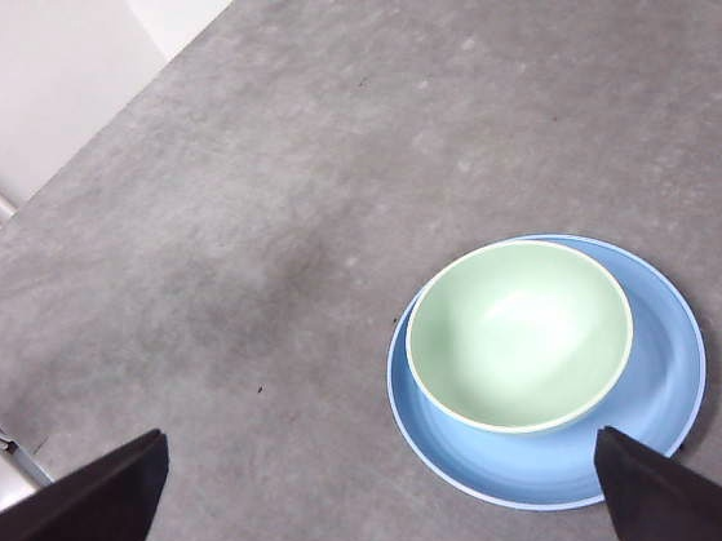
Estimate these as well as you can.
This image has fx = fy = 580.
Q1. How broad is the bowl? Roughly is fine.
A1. 140 mm

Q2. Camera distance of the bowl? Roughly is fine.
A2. 425 mm

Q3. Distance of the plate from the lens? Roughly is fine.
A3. 368 mm

